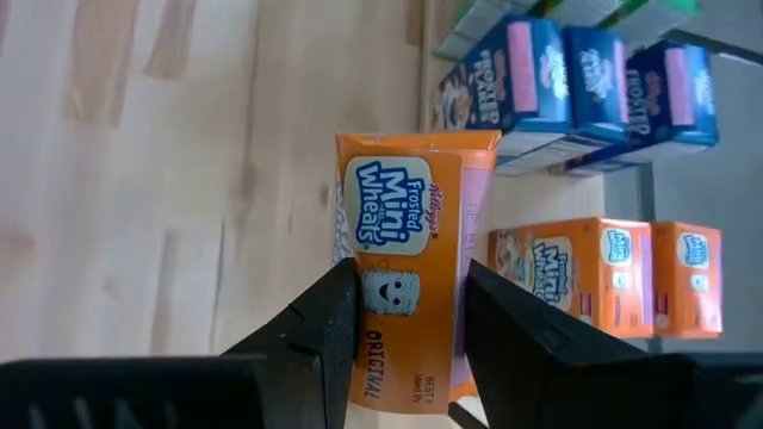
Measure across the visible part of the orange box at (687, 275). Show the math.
Real size ≈ 7.0 cm
Edge pixels: (686, 225), (689, 338)
Size in the image = √((689 - 686)² + (338 - 225)²) = 113 px
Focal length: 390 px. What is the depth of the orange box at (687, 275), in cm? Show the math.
Distance = focal length × real size / size in the image = 390 × 7.0 / 113 = 24.2 cm
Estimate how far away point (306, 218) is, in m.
0.347
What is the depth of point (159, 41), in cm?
33.0
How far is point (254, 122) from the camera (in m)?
0.344
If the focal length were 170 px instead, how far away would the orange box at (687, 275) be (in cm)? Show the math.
Distance = focal length × real size / size in the image = 170 × 7.0 / 113 = 10.5 cm
